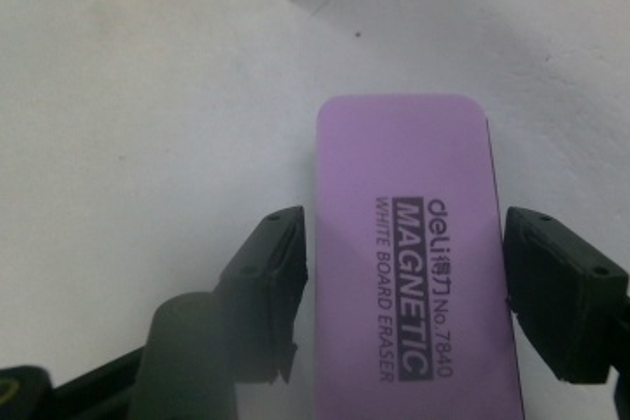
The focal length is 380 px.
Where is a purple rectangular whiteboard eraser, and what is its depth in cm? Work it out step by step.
Location: (415, 345)
Opposite edges: (317, 257), (501, 257)
Apparent span = 501 - 317 = 184 px
Real span ≈ 4.3 cm
Depth = focal length × real span / apparent span = 380 × 4.3 / 184 = 8.9 cm
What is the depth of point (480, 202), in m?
0.09
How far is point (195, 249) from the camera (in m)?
0.13
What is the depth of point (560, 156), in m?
0.15
